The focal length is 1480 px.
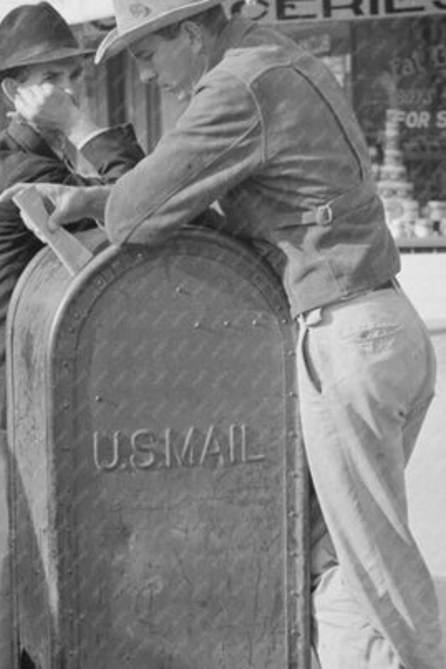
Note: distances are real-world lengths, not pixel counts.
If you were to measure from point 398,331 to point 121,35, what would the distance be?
3.31ft

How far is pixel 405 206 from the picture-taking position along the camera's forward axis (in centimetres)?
1332

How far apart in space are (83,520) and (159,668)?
449mm

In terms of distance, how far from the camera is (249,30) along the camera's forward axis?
380 cm

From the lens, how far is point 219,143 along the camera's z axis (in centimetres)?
356

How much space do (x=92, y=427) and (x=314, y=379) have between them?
1.87ft

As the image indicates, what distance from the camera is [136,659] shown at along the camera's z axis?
377cm

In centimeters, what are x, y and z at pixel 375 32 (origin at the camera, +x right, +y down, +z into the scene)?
(140, -276, 1373)

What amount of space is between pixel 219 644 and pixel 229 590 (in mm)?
148

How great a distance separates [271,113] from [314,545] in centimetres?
114

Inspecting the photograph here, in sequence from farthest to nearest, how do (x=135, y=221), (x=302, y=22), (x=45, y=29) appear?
(x=302, y=22) → (x=45, y=29) → (x=135, y=221)

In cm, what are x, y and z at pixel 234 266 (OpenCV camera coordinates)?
(3, -17, 375)

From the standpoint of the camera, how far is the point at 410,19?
13.6 meters

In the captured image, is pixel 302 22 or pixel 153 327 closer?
pixel 153 327

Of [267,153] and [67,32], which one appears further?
[67,32]

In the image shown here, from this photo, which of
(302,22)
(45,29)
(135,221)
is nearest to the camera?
(135,221)

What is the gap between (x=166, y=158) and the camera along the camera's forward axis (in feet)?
11.7

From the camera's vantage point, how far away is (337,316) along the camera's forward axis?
12.2ft

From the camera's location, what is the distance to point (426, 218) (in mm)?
13241

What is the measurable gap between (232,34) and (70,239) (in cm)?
68

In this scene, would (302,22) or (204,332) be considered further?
(302,22)

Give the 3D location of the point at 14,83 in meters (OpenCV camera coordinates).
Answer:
(-0.61, -0.73, 4.37)

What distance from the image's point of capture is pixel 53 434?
3.64 metres
